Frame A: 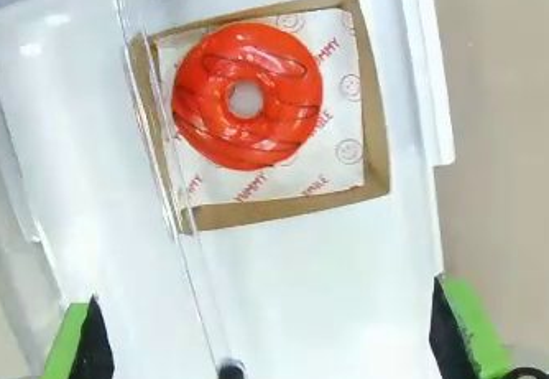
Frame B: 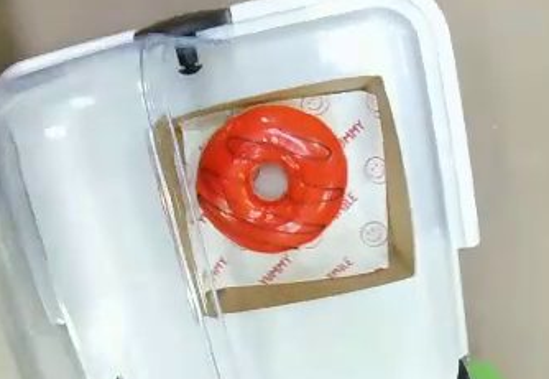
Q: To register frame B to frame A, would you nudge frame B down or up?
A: up
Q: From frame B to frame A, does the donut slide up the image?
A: yes
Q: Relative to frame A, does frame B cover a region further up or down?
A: up
